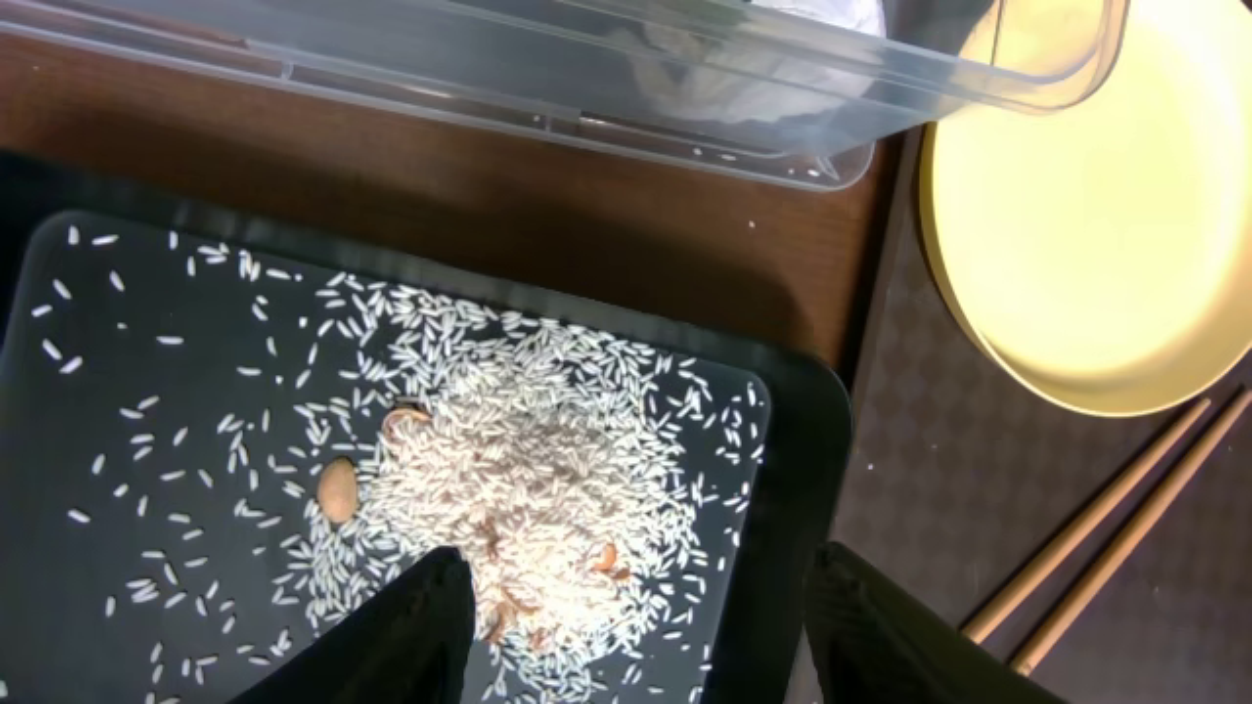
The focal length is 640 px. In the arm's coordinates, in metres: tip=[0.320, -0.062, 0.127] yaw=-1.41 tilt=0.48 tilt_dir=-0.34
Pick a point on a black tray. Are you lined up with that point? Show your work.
Black tray: pixel (42, 192)
Spot straight below the gripper: (537, 436)
Gap right in the picture ≈ -0.140 m
Gap up in the picture ≈ 0.074 m
Picture right, in the arm's axes = (cos(yaw), sin(yaw)) = (cos(-1.41), sin(-1.41)) = (0.160, -0.987)
Picture up, in the arm's axes = (-sin(yaw), cos(yaw)) = (0.987, 0.160)
Move = gap right * picture right + gap up * picture up = -0.140 * (0.160, -0.987) + 0.074 * (0.987, 0.160) = (0.051, 0.150) m
Goal = tip + move = (0.320, -0.062) + (0.051, 0.150) = (0.371, 0.088) m
Distance to move = sqrt(0.051^2 + 0.150^2) = 0.158 m
Lined up (within 0.02 m)? 0.158 >= 0.02, so no
